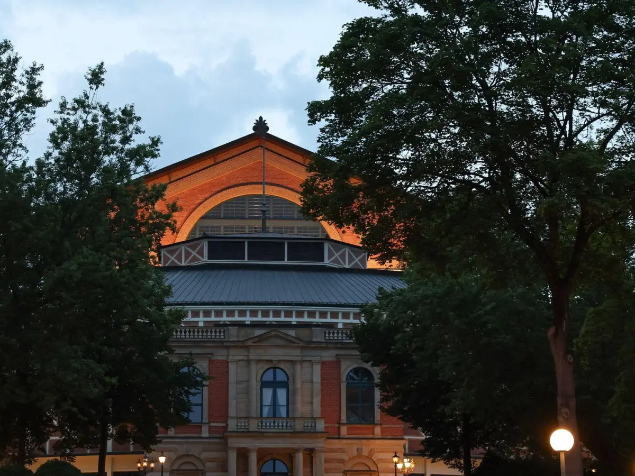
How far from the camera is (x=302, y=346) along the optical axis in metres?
53.9

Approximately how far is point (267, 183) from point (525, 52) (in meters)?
51.1

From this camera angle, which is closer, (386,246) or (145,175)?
(386,246)

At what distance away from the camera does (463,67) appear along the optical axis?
21.4 metres

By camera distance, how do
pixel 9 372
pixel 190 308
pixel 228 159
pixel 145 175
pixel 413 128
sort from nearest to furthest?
pixel 413 128
pixel 9 372
pixel 145 175
pixel 190 308
pixel 228 159

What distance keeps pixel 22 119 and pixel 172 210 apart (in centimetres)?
574

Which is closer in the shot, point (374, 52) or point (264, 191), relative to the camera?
point (374, 52)

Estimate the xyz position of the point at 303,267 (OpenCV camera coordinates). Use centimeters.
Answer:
(-84, 175, 6244)

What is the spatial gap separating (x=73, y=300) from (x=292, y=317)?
29155 millimetres

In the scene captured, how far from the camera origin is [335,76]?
23.6m

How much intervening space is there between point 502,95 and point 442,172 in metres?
2.23

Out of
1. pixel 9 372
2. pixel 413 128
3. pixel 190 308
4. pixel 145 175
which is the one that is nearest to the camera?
pixel 413 128

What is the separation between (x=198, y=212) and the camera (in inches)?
2796

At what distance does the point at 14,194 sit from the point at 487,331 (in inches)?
634

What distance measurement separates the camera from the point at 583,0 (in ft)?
73.2

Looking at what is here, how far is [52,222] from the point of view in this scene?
27.7m

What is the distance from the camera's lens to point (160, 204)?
68.2 meters

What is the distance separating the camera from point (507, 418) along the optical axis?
35801mm

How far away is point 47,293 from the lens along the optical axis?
88.4 feet

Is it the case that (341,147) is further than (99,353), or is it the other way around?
(99,353)

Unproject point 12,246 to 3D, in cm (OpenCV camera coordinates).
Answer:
(-806, 23, 2748)

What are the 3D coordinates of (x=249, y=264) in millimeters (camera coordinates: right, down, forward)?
(-4029, 1552, 61993)

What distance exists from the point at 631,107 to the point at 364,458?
34.7 meters
